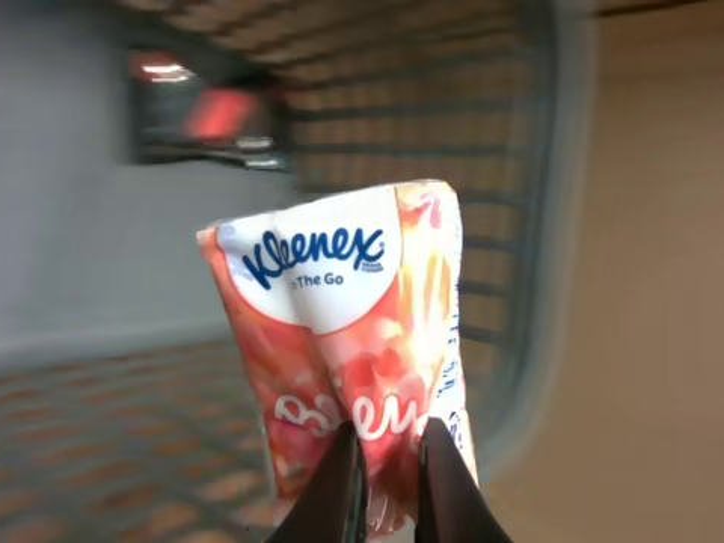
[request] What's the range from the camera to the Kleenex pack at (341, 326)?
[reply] 8.9 centimeters
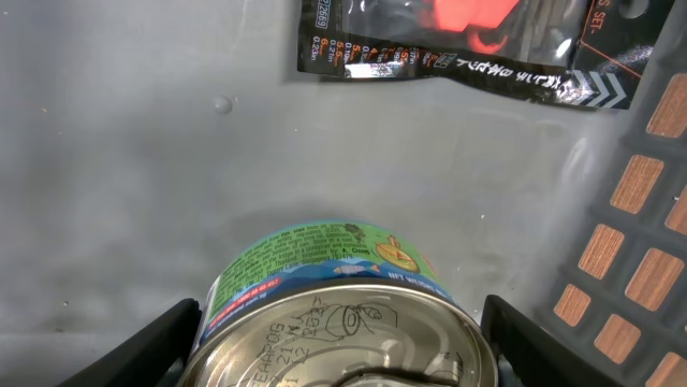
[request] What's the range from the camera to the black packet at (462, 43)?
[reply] 12.7 centimeters
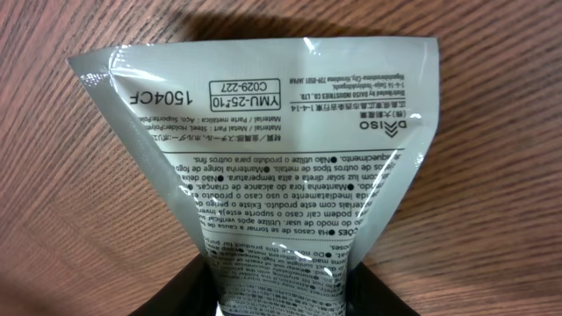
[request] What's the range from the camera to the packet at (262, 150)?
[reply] 6.6 centimeters
